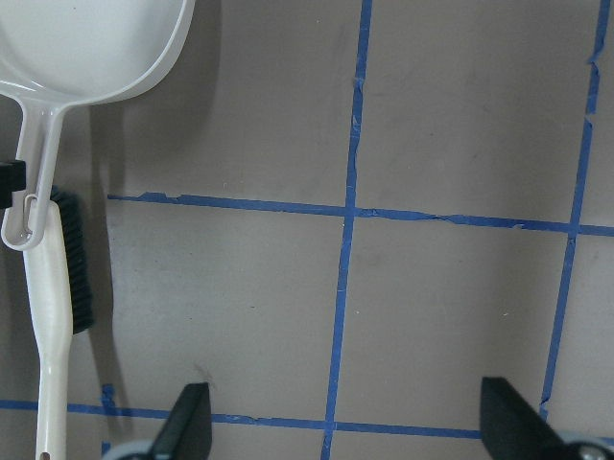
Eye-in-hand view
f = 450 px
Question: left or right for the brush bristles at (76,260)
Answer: left

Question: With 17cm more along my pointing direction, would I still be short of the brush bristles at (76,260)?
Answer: Yes

